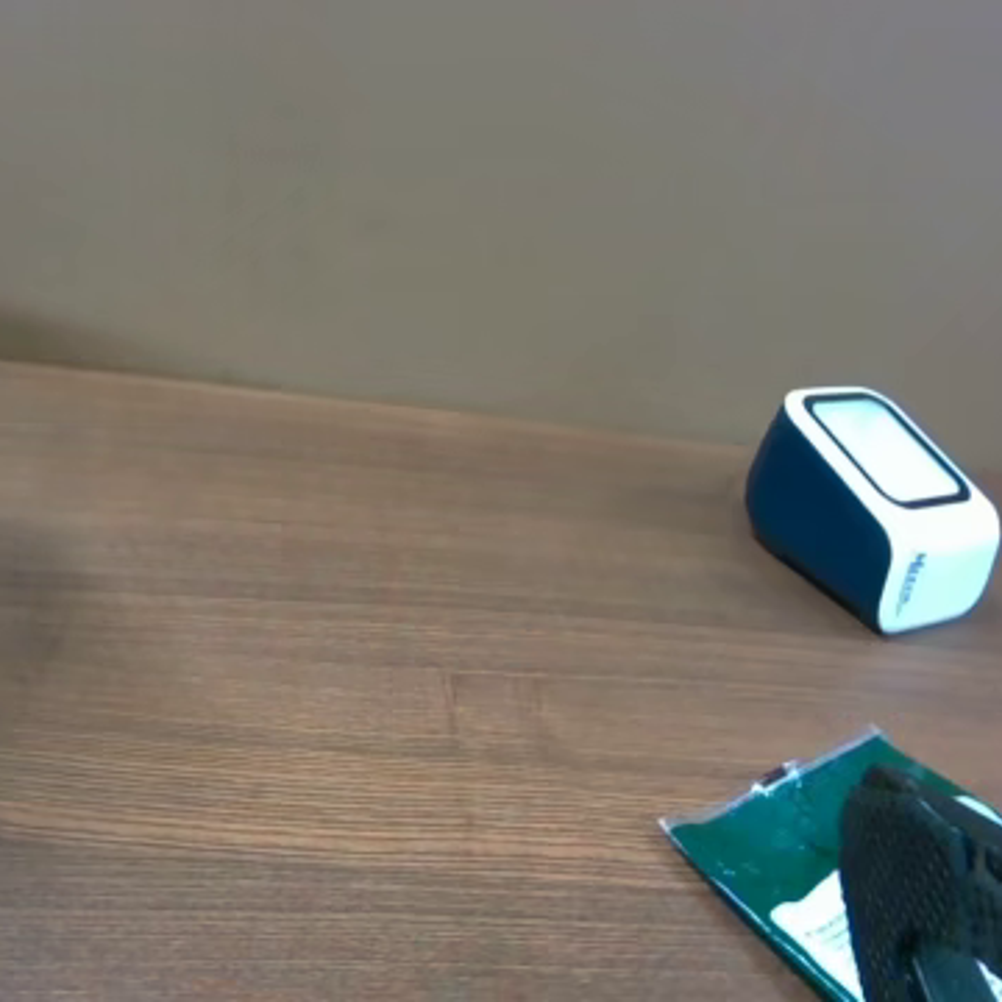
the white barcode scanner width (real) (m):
0.139
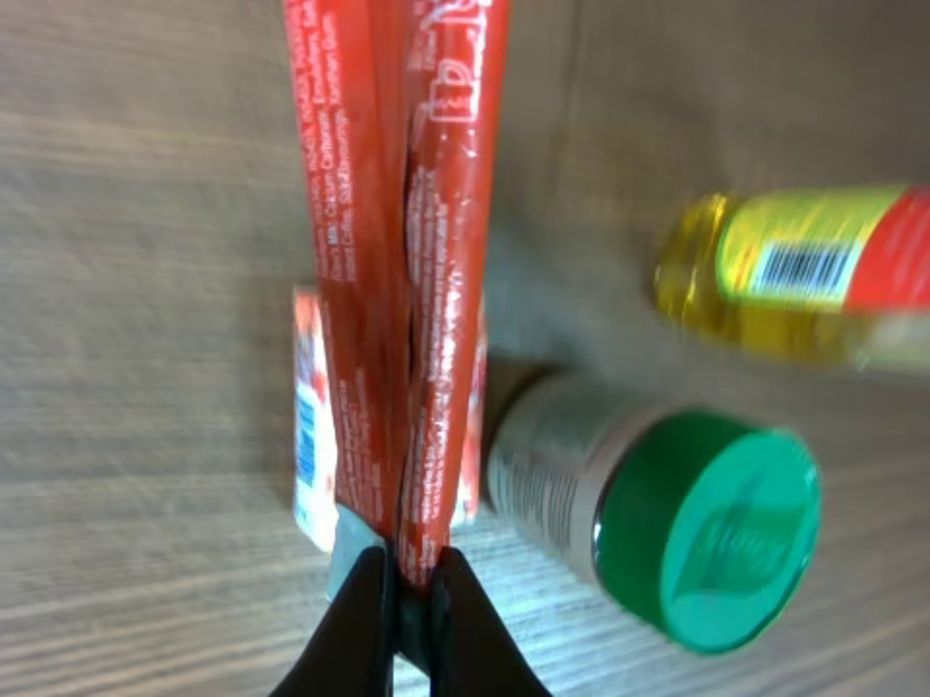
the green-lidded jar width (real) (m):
0.059
